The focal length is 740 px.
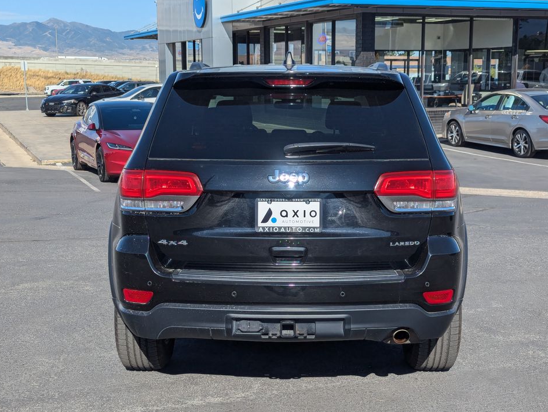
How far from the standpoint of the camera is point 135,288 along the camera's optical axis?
3.80 meters

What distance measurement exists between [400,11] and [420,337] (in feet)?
68.7

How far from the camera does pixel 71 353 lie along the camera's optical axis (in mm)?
4840

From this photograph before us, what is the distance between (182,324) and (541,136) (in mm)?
14140

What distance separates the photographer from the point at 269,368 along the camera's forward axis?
4.61 m

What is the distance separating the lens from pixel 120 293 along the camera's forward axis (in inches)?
153

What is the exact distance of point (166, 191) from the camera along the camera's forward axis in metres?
3.73

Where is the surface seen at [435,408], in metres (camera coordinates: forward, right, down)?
(4.01, 0.88, 1.10)

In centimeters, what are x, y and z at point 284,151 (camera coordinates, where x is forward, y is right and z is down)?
(373, 5, -27)

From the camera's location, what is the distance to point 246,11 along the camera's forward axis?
27357 millimetres

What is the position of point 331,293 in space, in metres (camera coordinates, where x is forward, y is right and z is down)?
(3.67, 0.28, 0.43)

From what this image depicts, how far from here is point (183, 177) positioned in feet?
12.2

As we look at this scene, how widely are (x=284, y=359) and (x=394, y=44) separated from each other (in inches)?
809

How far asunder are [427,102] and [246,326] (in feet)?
75.0

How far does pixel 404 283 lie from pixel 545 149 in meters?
13.8

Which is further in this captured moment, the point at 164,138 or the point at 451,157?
the point at 451,157

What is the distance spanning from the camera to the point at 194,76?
4045 millimetres

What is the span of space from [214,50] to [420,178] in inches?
1088

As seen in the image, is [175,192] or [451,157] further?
[451,157]

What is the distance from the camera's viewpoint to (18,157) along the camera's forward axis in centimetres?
1929

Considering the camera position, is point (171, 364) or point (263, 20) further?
point (263, 20)

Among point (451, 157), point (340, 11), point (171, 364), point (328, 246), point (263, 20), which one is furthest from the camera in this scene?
point (263, 20)

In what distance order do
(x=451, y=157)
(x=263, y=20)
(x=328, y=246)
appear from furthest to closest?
(x=263, y=20) > (x=451, y=157) > (x=328, y=246)
